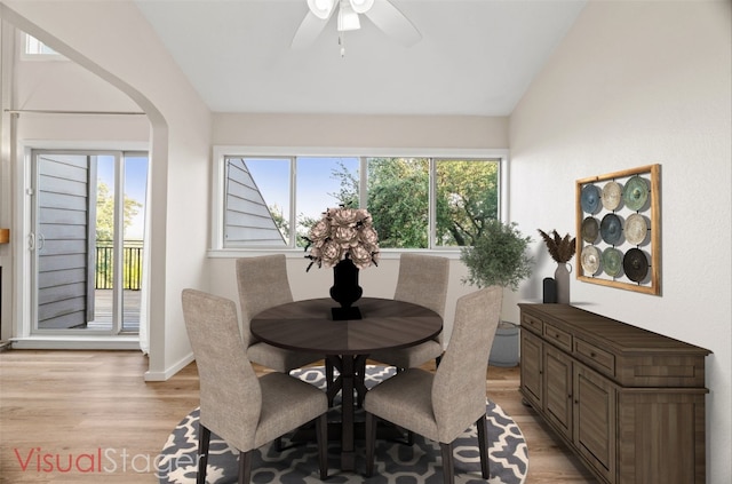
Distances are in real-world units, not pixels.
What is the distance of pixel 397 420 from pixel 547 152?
2734mm

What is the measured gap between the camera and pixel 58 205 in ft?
13.1

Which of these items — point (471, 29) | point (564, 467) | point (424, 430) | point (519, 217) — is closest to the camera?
point (424, 430)

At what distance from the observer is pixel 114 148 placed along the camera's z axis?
12.9 feet

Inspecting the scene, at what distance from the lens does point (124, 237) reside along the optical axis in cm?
403

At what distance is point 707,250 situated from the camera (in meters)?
1.68

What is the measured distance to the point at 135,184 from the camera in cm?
405

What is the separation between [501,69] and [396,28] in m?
1.66

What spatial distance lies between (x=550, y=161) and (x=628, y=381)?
210 centimetres

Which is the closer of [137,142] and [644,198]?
[644,198]

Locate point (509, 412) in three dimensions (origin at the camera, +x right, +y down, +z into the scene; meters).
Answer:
(1.09, 1.30, 2.63)

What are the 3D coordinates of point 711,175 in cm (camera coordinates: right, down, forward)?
(166, -32, 166)

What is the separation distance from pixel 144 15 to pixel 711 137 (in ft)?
12.7

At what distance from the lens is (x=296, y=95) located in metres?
3.66

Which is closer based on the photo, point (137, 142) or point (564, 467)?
point (564, 467)

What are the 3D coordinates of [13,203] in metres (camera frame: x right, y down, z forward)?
(-3.92, -0.43, 3.85)

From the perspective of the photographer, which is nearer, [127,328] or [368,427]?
[368,427]

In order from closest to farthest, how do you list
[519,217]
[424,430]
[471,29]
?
[424,430] → [471,29] → [519,217]

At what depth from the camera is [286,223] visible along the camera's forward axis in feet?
13.8

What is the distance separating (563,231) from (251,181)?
3.43m

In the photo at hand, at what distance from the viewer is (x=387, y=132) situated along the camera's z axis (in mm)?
4012

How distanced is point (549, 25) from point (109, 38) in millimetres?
3380

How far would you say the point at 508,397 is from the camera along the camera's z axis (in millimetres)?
2877
